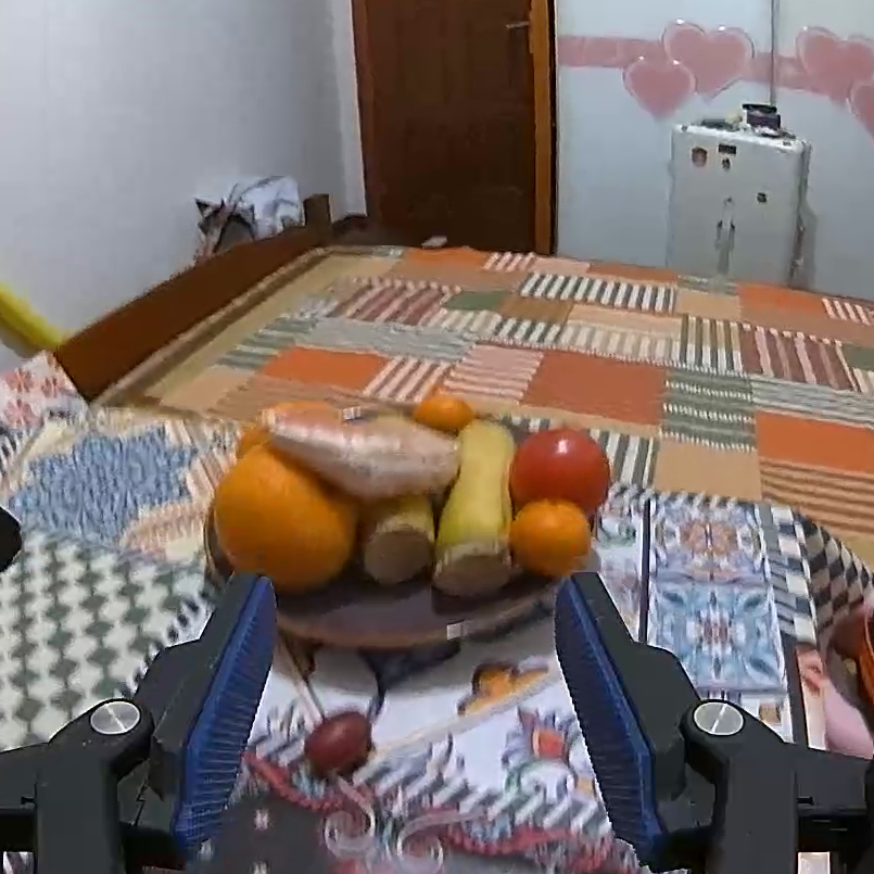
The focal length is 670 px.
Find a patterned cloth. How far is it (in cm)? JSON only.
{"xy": [819, 405], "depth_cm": 79.9}
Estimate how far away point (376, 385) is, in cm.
91.4
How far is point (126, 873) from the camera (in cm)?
5.4
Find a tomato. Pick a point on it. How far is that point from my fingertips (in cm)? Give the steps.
Where the fingertips would meet: at (416, 612), depth: about 12.9 cm
Tomato: at (559, 464), depth: about 29.6 cm
Forward = object depth - fingertip depth = 29.6 - 12.9 = 16.7 cm
Right of the fingertips: about 6.6 cm
Down from the fingertips: about -2.0 cm
Straight-line distance = sqrt(forward^2 + right^2 + down^2) = sqrt(16.7^2 + 6.6^2 + (-2.0)^2) = 18.1 cm
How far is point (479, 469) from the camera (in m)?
0.324
